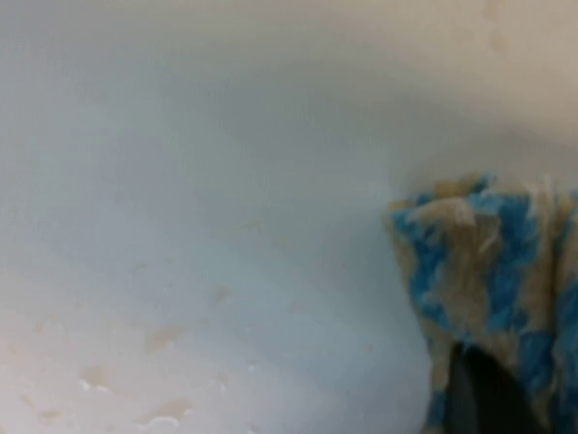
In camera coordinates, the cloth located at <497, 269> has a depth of 4.4 inches.
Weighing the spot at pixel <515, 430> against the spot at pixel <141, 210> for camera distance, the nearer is the spot at pixel <515, 430>.
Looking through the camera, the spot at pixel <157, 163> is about 5.2 inches away.
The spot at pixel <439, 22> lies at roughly 5.1 inches from the camera.
